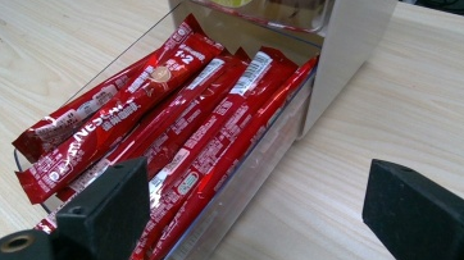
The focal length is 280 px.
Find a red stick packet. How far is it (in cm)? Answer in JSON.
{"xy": [60, 165], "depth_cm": 14.8}
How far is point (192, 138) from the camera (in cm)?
15.5
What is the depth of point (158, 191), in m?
0.14
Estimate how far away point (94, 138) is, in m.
0.15
